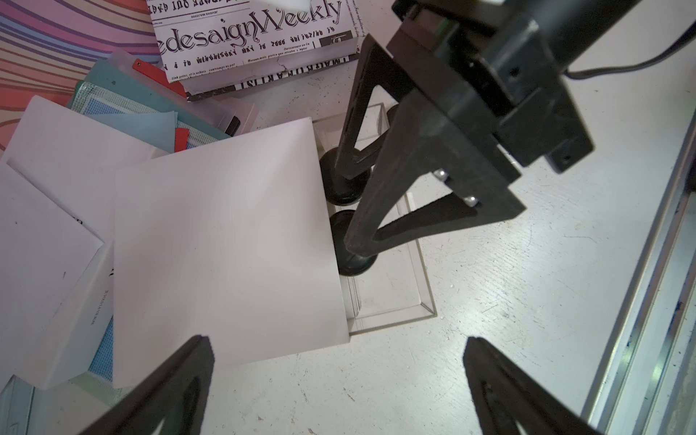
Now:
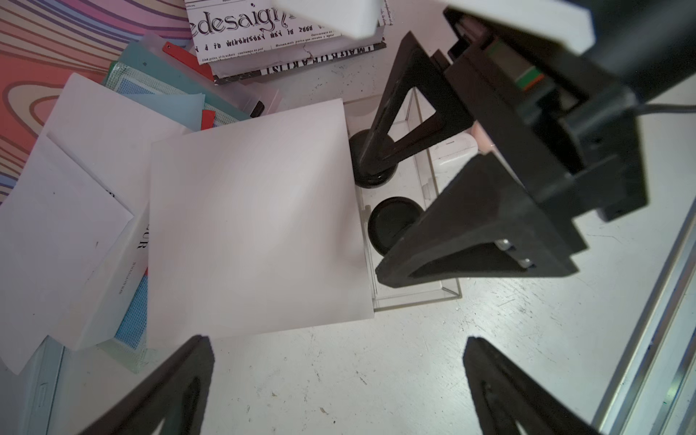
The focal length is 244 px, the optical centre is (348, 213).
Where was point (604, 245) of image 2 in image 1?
[581, 245]
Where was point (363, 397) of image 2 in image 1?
[351, 415]
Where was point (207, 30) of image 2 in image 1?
[175, 48]
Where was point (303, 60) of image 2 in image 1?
[278, 73]
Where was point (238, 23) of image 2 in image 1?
[208, 39]
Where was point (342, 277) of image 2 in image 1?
[315, 301]
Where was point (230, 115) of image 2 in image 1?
[205, 133]
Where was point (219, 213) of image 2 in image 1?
[188, 240]
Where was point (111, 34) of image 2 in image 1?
[77, 53]
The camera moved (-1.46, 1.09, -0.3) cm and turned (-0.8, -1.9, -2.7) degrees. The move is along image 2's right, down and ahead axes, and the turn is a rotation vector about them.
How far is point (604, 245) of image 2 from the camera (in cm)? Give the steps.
In image 1: (581, 245)
Lens distortion: small
With the camera's turn undone = (581, 245) rotated by (0.8, 1.9, 2.7) degrees = (595, 254)
Parallax in x = 595 - 604 = -9 px, too small to triangulate
Estimated depth ≈ 28.0 cm
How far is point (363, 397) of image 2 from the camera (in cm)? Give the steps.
In image 1: (351, 415)
Lens distortion: small, but non-square pixels can throw off triangulation
Estimated depth ≈ 28.1 cm
